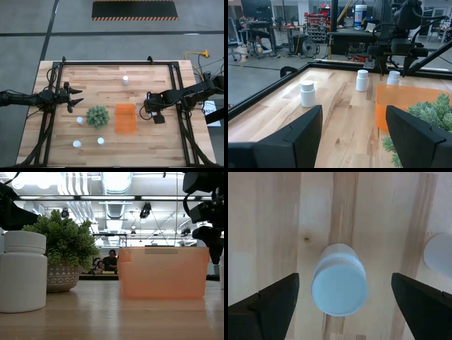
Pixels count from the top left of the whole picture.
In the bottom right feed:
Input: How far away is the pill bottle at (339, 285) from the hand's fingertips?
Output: 0.019 m
